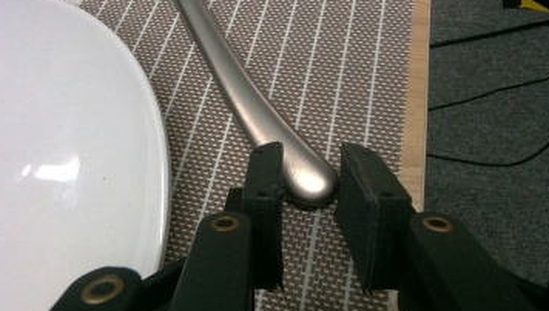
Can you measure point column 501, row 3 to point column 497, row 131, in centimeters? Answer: 39.0 cm
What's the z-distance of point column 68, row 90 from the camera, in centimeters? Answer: 13.0 cm
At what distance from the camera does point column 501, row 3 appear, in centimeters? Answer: 87.0 cm
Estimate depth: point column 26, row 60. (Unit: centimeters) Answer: 13.6 cm
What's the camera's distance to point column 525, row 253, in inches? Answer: 25.4 in
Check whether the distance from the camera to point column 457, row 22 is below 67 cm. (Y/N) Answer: N
